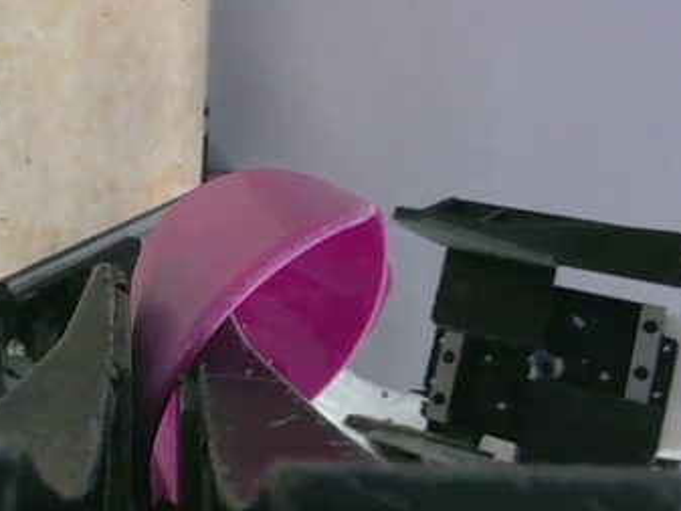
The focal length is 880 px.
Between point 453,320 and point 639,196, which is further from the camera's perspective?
point 639,196

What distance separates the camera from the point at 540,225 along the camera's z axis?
39.0 cm

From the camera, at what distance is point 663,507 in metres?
0.04

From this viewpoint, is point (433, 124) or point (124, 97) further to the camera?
point (433, 124)

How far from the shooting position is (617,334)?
0.41 metres

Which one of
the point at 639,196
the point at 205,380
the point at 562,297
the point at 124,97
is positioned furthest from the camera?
the point at 639,196

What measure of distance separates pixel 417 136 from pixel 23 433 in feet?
2.78

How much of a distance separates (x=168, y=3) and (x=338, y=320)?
0.68 m

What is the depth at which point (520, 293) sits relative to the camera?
1.366 feet

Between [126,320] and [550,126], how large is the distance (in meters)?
0.79

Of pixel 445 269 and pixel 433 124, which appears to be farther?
pixel 433 124

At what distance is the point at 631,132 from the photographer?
844 mm

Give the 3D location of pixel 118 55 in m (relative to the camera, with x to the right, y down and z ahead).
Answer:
(-0.189, -0.170, 0.716)

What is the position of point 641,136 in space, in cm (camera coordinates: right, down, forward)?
(26.3, -10.9, 84.3)

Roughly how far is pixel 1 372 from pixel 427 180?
1.538 feet

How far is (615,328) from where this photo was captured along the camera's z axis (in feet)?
1.35

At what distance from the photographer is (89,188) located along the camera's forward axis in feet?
2.35

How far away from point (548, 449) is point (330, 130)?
0.57 m

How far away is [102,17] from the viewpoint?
0.68 m

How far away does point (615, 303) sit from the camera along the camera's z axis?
0.41 metres

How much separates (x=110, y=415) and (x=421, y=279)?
0.87 m

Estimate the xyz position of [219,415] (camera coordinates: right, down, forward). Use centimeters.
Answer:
(-1.2, 1.6, 8.7)

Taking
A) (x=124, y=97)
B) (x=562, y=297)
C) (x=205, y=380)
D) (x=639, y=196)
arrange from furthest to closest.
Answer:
(x=639, y=196) → (x=124, y=97) → (x=562, y=297) → (x=205, y=380)
